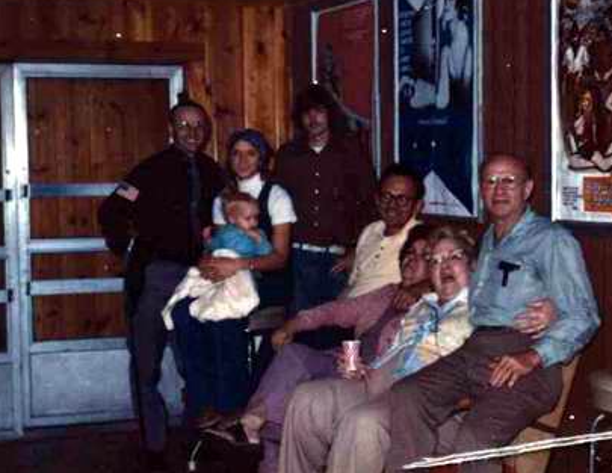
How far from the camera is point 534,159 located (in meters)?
5.19

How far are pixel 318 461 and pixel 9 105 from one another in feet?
10.5

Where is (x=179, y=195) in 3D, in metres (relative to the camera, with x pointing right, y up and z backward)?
(-0.63, 0.20, -6.11)

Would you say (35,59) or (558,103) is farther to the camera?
(35,59)

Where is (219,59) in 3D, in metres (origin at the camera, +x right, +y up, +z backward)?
(-0.51, 1.04, -7.23)

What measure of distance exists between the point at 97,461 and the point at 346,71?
2.47m

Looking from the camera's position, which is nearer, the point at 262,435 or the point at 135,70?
the point at 262,435

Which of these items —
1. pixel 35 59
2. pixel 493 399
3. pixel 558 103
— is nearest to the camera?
pixel 493 399

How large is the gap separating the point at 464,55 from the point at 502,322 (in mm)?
1601

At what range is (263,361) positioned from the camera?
5.58m

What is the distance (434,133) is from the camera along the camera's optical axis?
231 inches

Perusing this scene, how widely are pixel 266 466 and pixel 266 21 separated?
3.19 meters

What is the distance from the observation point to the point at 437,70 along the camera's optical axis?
583 cm

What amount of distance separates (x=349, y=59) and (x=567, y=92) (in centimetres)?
195

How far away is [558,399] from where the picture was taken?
4.35 metres

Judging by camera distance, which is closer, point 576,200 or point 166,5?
point 576,200

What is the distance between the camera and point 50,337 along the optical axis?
276 inches

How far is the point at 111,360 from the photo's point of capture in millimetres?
7106

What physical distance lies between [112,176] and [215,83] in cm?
81

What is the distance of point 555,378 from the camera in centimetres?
430

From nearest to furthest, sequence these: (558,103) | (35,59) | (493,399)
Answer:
(493,399) → (558,103) → (35,59)

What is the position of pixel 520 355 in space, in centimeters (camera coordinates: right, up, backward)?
(74, -41, -423)

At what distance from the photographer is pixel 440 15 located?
579 centimetres
